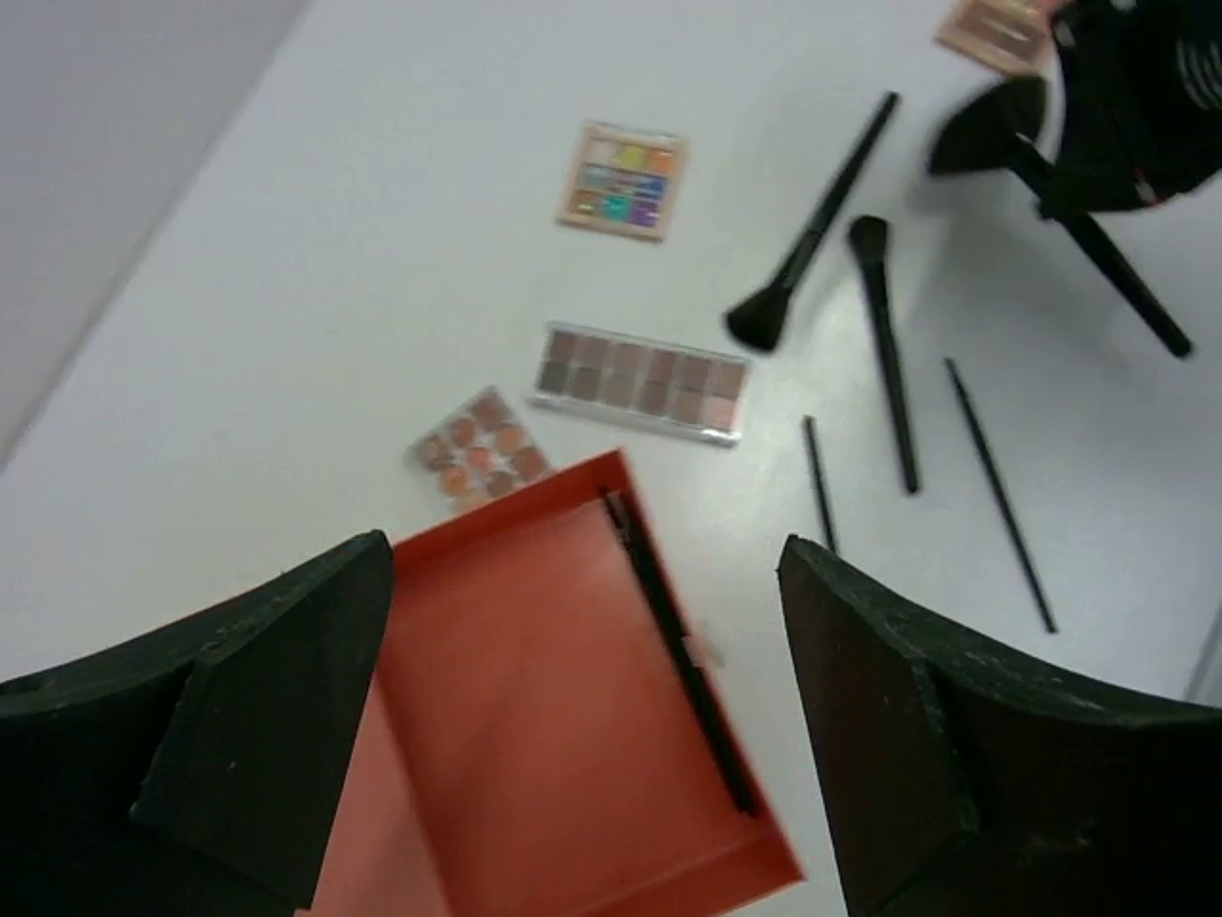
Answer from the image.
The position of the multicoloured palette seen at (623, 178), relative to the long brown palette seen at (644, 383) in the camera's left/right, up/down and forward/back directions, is 13 mm left, 136 mm up and 29 mm forward.
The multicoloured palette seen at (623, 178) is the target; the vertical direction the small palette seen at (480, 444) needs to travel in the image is up.
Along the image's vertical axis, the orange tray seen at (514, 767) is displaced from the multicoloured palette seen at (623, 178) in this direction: down.
